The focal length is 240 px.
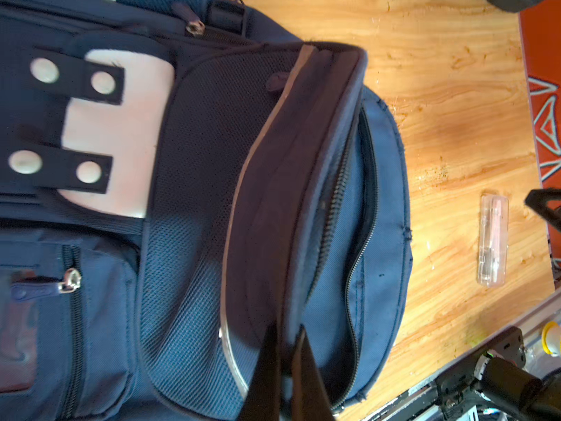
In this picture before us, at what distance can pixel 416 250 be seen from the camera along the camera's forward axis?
35.0 cm

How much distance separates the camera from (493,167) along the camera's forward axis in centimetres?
39.9

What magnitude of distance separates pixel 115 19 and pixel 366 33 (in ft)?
0.959

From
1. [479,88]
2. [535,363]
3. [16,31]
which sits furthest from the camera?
[535,363]

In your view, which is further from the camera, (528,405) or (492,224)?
(492,224)

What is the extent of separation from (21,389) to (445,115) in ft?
1.754

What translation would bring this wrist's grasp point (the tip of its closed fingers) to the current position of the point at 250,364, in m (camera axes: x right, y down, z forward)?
(-0.014, 0.019, 0.016)

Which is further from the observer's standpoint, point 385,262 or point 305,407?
point 385,262

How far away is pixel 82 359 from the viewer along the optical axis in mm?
169

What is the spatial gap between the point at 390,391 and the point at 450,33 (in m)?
0.516

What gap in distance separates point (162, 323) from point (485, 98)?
54.4cm

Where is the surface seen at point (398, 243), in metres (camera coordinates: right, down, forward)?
(0.097, 0.025, 0.194)

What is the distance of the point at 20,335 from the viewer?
160mm

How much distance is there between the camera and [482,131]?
0.389 metres

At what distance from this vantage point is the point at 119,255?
0.529ft

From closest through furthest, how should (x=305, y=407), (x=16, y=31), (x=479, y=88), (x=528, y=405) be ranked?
(x=305, y=407), (x=16, y=31), (x=528, y=405), (x=479, y=88)

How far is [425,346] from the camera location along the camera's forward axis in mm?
361

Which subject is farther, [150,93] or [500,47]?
[500,47]

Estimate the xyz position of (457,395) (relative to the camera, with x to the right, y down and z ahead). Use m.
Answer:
(0.279, 0.273, 0.375)

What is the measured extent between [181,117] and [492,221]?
1.632 feet

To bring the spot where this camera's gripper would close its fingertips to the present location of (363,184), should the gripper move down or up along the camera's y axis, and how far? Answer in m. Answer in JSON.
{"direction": "up", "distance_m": 0.066}

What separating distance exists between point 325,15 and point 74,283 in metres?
0.363

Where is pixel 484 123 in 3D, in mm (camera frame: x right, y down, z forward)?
(346, -138, 390)

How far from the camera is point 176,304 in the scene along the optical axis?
0.518 ft

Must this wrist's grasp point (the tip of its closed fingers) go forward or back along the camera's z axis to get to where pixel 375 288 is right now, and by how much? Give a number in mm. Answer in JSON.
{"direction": "forward", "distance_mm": 87}

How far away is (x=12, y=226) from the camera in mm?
151

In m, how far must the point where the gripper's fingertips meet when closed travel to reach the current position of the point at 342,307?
0.078
